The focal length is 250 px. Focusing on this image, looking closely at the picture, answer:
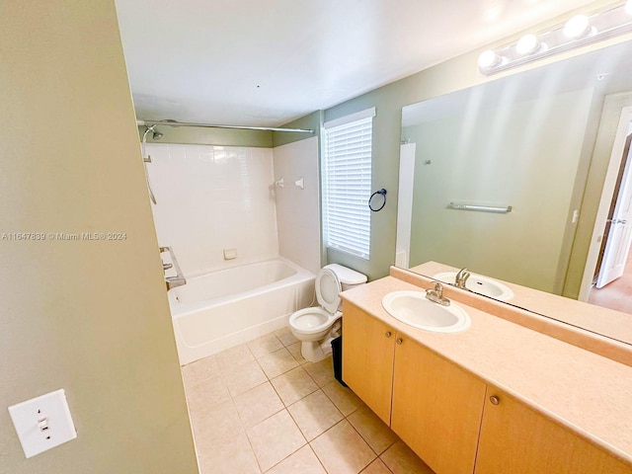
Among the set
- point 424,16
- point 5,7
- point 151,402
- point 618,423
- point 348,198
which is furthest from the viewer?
point 348,198

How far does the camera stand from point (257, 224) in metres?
3.48

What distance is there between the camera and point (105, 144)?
0.48 m

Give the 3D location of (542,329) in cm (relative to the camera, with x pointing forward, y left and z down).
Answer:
(119, -109, 44)

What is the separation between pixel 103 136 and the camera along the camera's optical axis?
1.58 ft

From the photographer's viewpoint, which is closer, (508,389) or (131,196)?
(131,196)

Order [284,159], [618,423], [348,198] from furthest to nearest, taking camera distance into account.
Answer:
[284,159] → [348,198] → [618,423]

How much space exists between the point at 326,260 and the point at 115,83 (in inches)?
96.7

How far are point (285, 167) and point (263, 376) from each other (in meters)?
2.31

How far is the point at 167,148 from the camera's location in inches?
108

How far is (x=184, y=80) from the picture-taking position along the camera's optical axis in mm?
1660

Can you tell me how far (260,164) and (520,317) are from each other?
308 cm

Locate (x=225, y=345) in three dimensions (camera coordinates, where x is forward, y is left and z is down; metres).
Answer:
(2.38, 0.87, 1.04)

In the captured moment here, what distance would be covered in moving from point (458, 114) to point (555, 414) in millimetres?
1470

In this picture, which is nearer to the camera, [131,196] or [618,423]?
[131,196]

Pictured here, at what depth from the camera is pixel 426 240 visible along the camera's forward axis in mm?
1768

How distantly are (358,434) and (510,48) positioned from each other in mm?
2303

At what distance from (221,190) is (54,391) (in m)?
2.86

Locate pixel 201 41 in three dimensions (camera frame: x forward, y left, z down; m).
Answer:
(1.21, 0.56, -0.95)

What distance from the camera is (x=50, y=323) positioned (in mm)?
476

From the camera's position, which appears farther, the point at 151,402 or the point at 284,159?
the point at 284,159

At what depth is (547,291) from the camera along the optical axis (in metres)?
1.25

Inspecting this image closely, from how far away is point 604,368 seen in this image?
98cm
